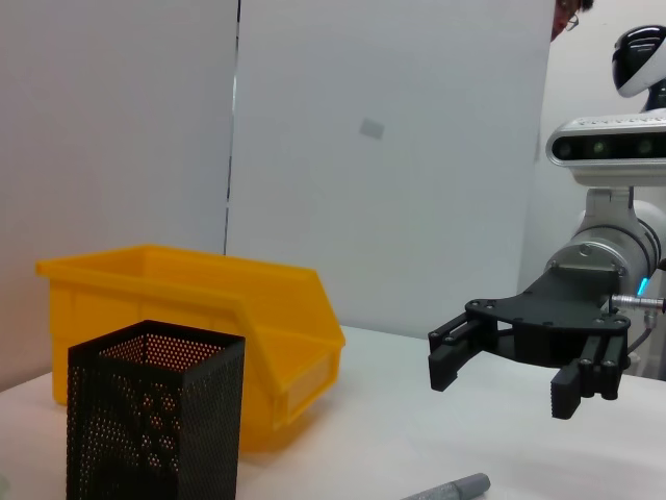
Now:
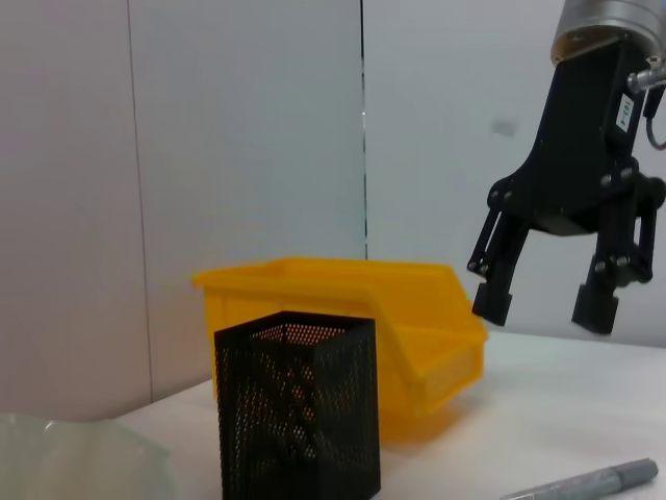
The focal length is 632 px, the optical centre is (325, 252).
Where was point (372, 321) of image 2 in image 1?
[242, 338]
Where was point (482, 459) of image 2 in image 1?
[334, 470]
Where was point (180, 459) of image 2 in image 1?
[14, 472]
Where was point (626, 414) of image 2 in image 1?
[463, 420]
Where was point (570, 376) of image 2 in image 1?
[414, 378]
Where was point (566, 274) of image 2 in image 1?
[416, 276]
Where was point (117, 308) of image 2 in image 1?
out of view
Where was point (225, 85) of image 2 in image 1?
[87, 50]
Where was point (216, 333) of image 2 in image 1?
[71, 349]
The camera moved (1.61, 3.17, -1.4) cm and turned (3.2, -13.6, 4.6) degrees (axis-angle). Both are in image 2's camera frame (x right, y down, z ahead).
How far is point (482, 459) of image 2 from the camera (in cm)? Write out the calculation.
In image 1: (334, 470)
Lens distortion: small
Without the rotation = (334, 470) rotated by (-3.2, 13.6, -4.6) degrees = (510, 511)
Shift in y = 511 - 459 = 52 px
Pixels from centre = 511 - 252 = 259 px
Depth = (focal length * move down - pixels from centre * move ahead) / shift = (632 * 3.17 - 259 * (-1.4)) / 52 = (2003.44 - (-362.6)) / 52 = 2366.04 / 52 = 45.5 cm
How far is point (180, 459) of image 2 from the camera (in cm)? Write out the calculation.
In image 1: (14, 472)
Lens distortion: small
Without the rotation = (14, 472) rotated by (-3.2, 13.6, -4.6) degrees = (197, 511)
Shift in y = 511 - 459 = 52 px
Pixels from centre = 511 - 252 = 259 px
Depth = (focal length * move down - pixels from centre * move ahead) / shift = (632 * 3.17 - 259 * (-1.4)) / 52 = (2003.44 - (-362.6)) / 52 = 2366.04 / 52 = 45.5 cm
